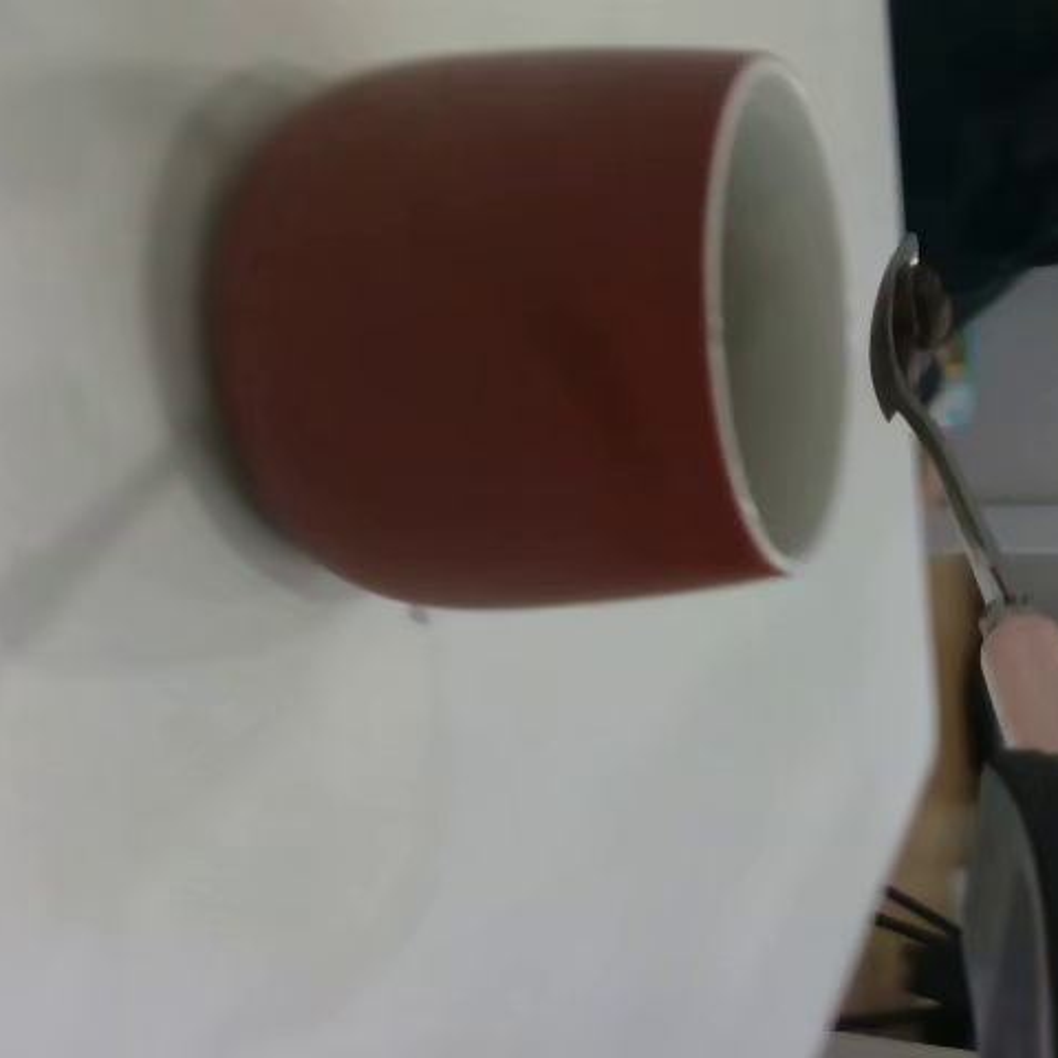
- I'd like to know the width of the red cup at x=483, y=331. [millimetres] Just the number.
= 107
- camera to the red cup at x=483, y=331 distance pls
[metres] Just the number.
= 0.188
